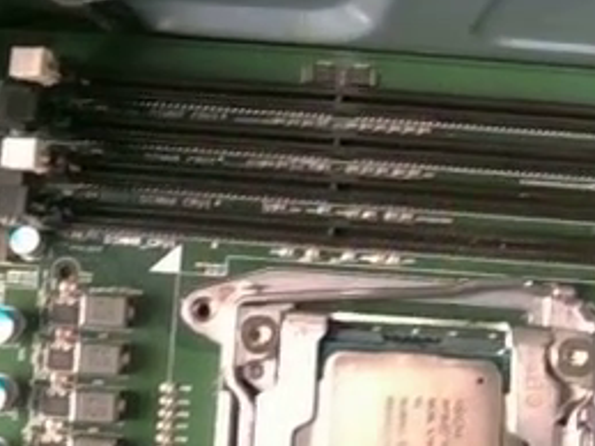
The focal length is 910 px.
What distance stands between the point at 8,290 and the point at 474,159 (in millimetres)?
111

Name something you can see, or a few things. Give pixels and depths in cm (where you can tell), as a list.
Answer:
- cpu cover [575, 435]: 19.9 cm
- thin wire lever [462, 290]

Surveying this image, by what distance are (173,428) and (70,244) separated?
0.157ft

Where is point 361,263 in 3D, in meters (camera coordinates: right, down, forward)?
(0.015, 0.009, 0.209)

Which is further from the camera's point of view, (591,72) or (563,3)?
(591,72)

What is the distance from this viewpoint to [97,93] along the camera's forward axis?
208mm

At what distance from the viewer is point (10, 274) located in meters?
0.206

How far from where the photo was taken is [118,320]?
0.199m

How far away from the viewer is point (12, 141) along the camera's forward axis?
0.627 ft

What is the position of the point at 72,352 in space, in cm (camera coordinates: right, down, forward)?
(-5.1, 2.9, 20.3)

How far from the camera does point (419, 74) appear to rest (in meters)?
0.214

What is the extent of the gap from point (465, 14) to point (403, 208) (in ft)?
0.149

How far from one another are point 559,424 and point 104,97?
0.410 ft

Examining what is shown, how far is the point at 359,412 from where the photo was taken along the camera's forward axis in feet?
0.646

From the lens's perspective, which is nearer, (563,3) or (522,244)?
(563,3)

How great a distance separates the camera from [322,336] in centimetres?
20.4

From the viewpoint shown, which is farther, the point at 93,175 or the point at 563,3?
the point at 93,175

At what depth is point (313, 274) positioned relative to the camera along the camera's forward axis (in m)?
0.206
